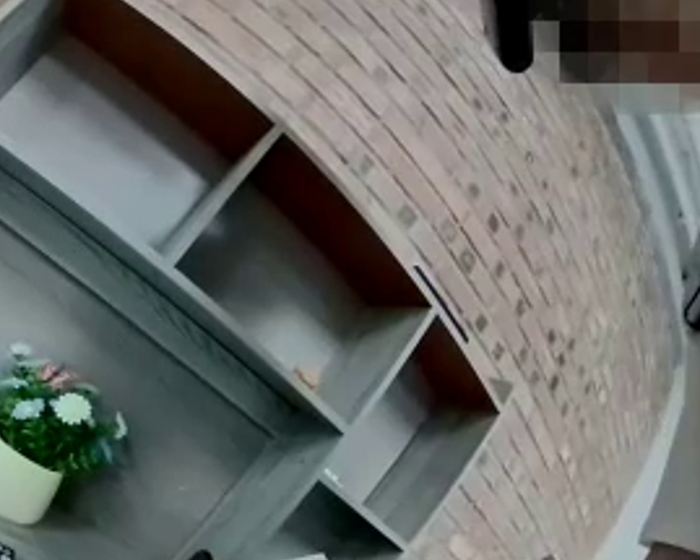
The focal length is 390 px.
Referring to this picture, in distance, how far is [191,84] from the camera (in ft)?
1.501

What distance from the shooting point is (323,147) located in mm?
677

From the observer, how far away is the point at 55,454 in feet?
1.008

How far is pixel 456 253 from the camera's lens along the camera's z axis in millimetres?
841

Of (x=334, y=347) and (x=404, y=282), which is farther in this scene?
(x=334, y=347)

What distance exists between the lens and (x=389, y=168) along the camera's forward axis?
75.3 centimetres

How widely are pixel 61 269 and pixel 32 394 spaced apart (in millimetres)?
172

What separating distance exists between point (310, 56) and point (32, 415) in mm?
692

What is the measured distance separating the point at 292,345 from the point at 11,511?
17.82 inches

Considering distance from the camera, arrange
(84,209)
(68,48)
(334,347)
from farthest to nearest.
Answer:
1. (334,347)
2. (68,48)
3. (84,209)

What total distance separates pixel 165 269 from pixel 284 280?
24.6 centimetres

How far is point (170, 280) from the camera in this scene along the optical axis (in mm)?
376

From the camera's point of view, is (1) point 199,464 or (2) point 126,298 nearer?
(2) point 126,298

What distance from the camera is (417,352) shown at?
714 millimetres

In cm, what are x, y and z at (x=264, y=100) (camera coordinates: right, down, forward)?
(-11.2, -28.1, 62.3)

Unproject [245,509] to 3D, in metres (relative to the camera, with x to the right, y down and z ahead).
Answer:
(-0.122, 0.311, 0.473)

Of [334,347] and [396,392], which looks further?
[396,392]

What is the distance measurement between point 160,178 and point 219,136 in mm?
96

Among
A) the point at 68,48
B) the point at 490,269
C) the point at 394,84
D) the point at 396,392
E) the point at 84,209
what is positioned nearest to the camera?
the point at 84,209

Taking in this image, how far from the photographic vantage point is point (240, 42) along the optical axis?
2.009ft

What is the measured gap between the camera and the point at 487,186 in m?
0.916

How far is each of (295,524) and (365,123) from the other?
2.282ft

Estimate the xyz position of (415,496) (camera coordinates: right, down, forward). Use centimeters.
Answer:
(13.4, 34.8, 64.4)
